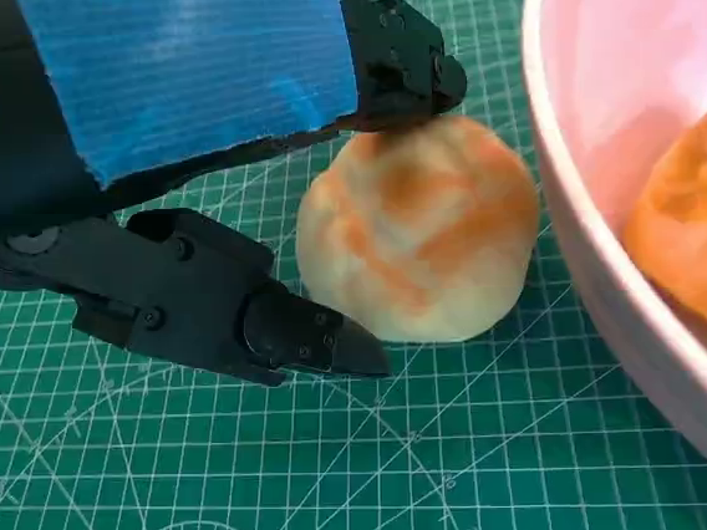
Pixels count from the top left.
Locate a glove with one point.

The camera can't see the glove from here.

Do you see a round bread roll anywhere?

yes

